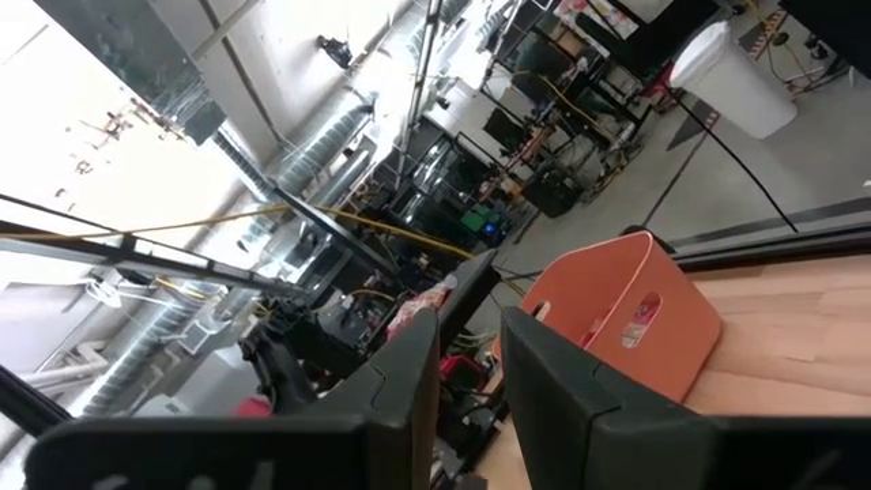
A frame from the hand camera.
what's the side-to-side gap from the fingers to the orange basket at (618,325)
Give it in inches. right by 6.5
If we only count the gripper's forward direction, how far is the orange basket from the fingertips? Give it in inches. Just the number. 10.4
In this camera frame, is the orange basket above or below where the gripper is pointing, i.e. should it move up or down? down
